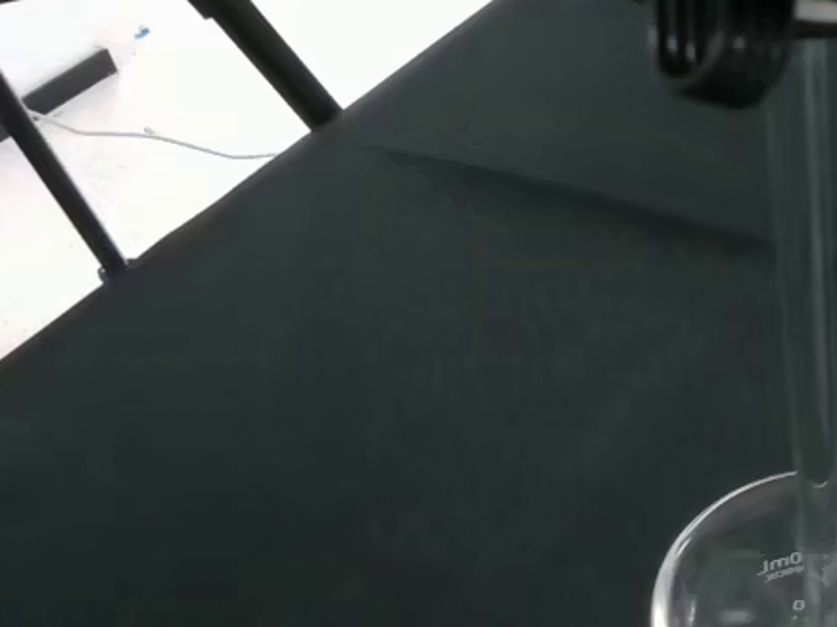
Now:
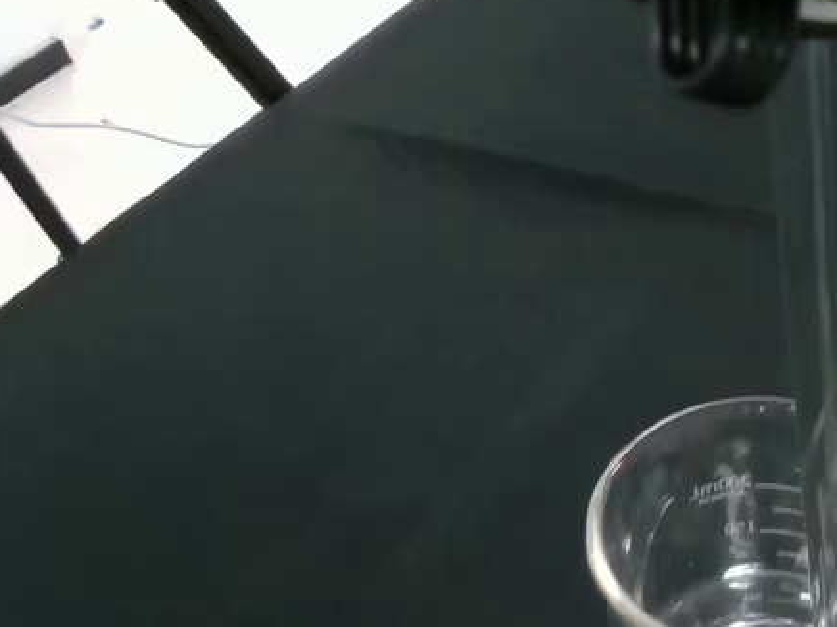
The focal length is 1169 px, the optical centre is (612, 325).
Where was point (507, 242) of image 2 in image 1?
[557, 277]
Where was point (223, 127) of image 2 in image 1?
[269, 141]
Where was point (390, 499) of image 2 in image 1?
[432, 547]
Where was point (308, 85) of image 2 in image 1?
[356, 107]
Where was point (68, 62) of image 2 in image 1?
[113, 70]
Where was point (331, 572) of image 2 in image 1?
[369, 623]
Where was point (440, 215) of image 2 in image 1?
[488, 247]
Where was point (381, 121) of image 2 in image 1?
[429, 147]
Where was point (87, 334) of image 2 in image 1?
[125, 361]
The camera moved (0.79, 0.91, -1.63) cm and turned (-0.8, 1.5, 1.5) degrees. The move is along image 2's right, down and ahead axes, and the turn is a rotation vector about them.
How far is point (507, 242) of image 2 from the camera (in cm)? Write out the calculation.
Same point in image 1: (557, 277)
Lens distortion: small
With the camera's turn undone = (557, 277) rotated by (0.8, -1.5, -1.5) degrees = (525, 262)
Parallax in y = 262 - 242 = 20 px
Pixels from centre = 262 - 325 = -63 px
Depth = (focal length * move down - pixels from centre * move ahead) / parallax = (1169 * 0.91 - (-63) * (-1.63)) / 20 = (1063.79 - 102.69) / 20 = 961.1 / 20 = 48.1 cm
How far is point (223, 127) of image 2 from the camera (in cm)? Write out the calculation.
Same point in image 1: (269, 141)
Lens distortion: small
With the camera's turn undone = (269, 141) rotated by (0.8, -1.5, -1.5) degrees = (230, 132)
Parallax in x = 230 - 223 = 7 px, too small to triangulate
Depth by eye ~ 188.1 cm
